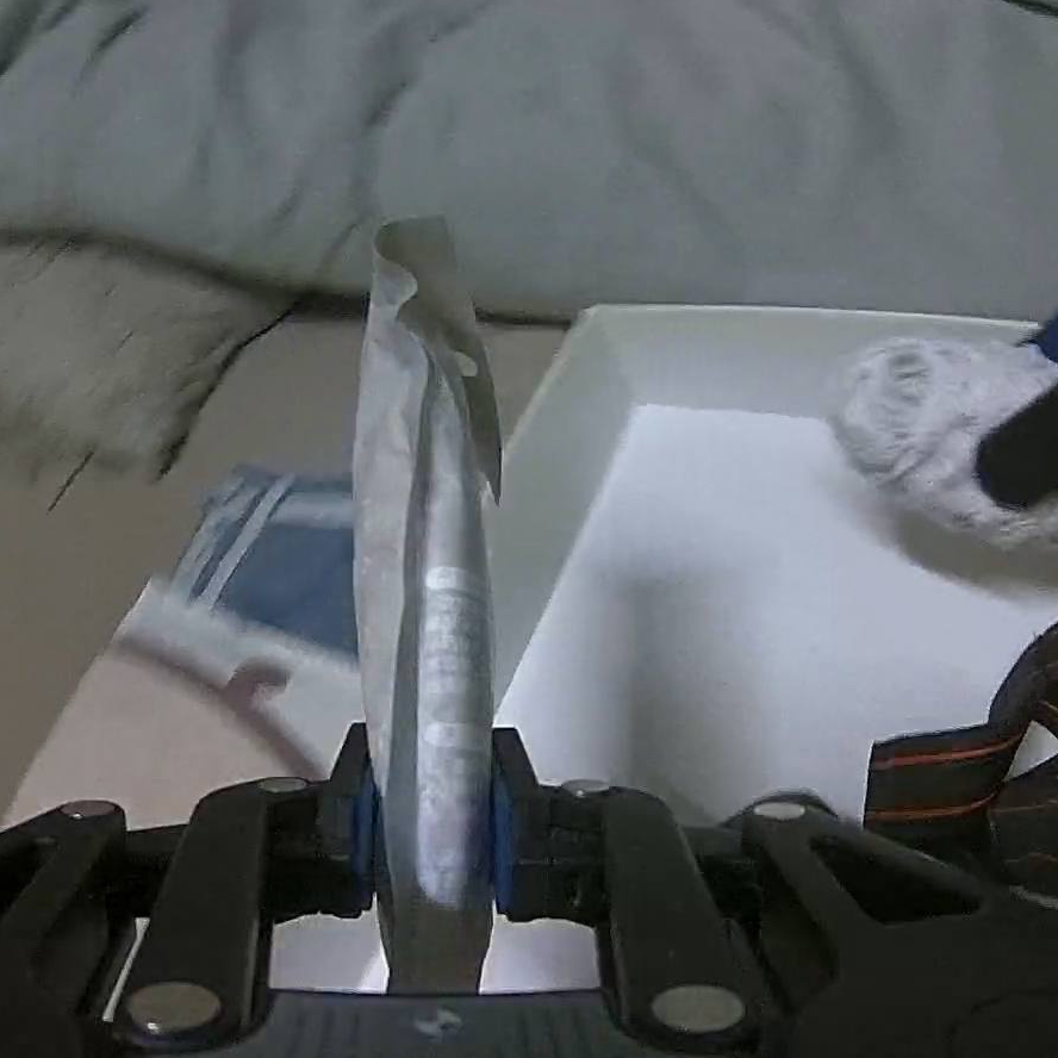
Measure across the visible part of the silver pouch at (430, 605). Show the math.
Actual size ≈ 1.9 cm
Opposite edges: (356, 604), (490, 607)
Size in pixels = √((490 - 356)² + (607 - 604)²) = 134 px
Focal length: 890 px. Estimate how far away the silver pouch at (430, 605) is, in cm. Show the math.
Distance from the camera = focal length · actual size / size in pixels = 890 · 1.9 / 134 = 12.6 cm
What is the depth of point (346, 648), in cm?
32.2
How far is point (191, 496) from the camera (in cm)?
47.6
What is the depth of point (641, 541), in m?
0.30
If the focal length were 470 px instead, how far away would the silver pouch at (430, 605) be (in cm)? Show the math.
Distance from the camera = focal length · actual size / size in pixels = 470 · 1.9 / 134 = 6.7 cm
